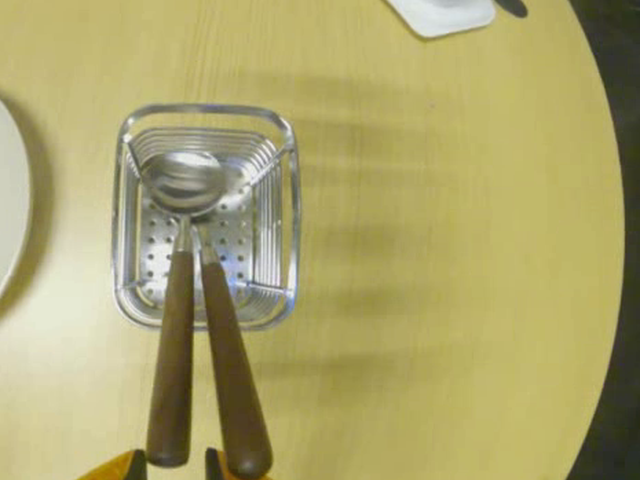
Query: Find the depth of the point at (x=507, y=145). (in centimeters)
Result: 36.4 centimeters.
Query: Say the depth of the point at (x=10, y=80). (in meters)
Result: 0.245 meters.
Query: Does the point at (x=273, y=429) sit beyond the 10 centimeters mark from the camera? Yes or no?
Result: Yes.
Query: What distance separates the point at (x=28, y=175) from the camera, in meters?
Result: 0.222 meters.
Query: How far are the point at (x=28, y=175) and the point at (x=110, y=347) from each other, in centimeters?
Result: 13.3 centimeters.
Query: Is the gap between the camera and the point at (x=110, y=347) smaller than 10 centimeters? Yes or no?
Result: No.
